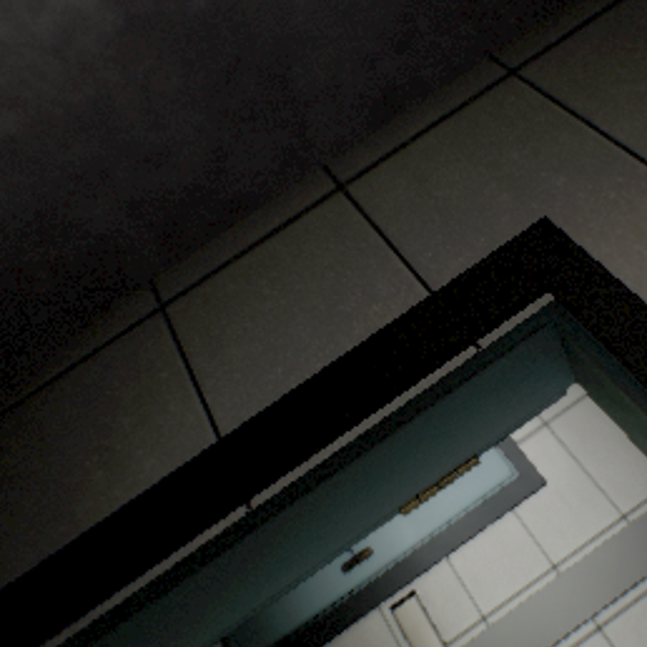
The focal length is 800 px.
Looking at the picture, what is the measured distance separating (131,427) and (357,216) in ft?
2.12

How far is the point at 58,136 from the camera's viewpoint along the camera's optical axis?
5.63ft

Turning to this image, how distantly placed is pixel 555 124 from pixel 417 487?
828 millimetres

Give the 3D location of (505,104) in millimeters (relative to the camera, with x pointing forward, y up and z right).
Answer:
(1805, 498, 423)

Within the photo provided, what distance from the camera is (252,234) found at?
6.29ft

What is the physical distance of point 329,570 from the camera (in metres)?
4.98

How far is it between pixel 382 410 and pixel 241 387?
327mm

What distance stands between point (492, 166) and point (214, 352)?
705 mm

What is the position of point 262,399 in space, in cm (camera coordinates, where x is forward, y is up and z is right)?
(157, -15, -11)

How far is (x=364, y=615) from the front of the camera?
15.4 ft

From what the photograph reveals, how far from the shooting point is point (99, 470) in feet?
5.43

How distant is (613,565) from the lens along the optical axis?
415 centimetres

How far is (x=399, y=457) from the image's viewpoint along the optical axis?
1.43 meters

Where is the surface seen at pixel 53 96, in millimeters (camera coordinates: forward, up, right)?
(1668, 433, -501)

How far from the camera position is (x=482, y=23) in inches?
74.4

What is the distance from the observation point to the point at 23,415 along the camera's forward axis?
187cm
